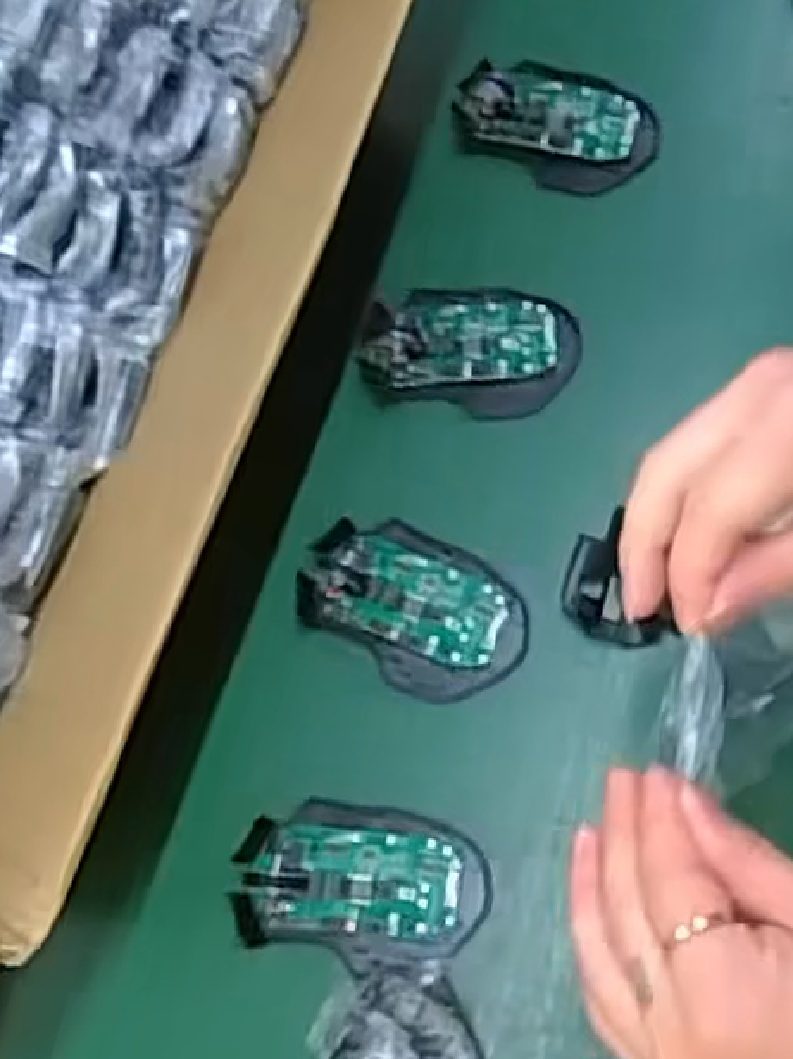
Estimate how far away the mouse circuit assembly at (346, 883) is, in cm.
56.1
